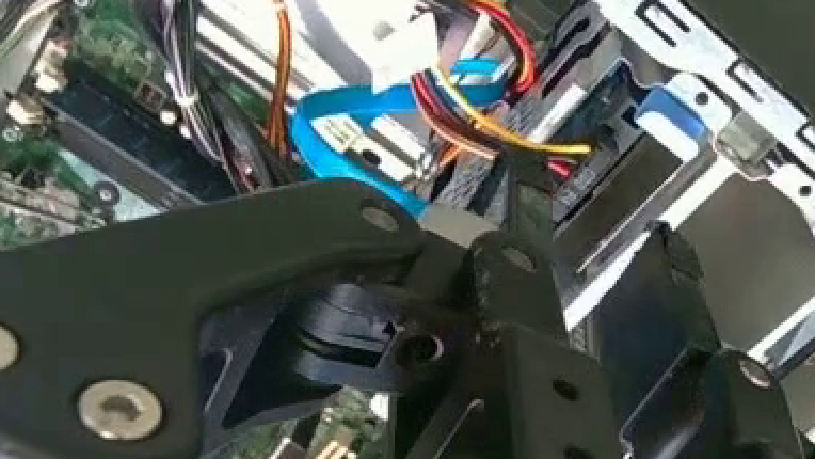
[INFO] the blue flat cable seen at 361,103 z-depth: 0.235 m
